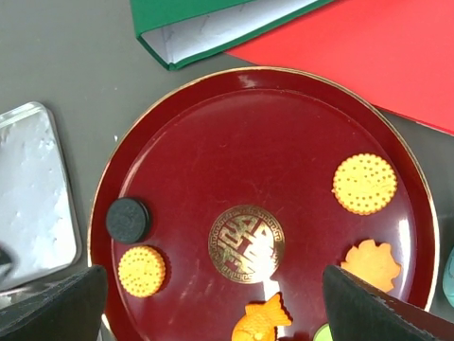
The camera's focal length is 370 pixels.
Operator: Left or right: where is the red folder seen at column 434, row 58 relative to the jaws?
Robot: right
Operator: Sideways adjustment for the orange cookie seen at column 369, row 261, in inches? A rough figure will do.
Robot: right by 5 in
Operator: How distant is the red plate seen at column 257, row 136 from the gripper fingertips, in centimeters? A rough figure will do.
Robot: 21 cm
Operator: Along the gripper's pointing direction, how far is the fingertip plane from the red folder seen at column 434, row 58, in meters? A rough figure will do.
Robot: 0.19 m
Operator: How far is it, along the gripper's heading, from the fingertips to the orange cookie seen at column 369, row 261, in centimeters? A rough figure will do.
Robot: 8 cm
